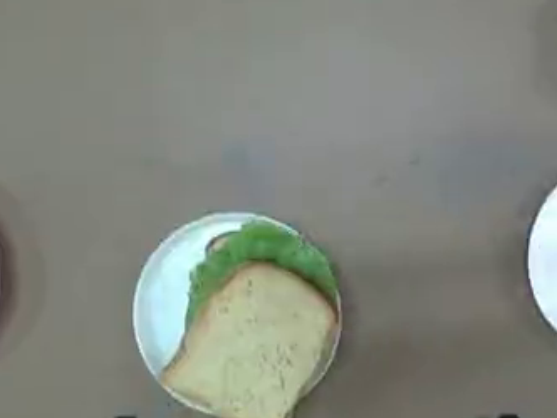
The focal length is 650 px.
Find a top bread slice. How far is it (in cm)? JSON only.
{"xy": [260, 336], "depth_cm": 53.0}
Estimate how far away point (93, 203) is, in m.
0.59
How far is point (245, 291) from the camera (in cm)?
52.4
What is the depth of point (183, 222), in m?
0.59
